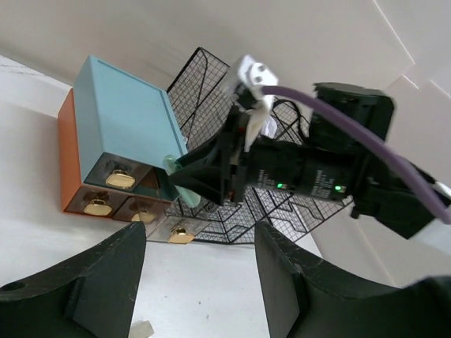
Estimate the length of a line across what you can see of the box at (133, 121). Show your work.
Real size ≈ 17.1 cm
Endpoints: (78, 126), (174, 119)
Size in pixels = √((174 − 78)² + (126 − 119)²) = 96 px
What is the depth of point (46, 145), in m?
0.533
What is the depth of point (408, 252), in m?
0.819
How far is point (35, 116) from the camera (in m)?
0.558
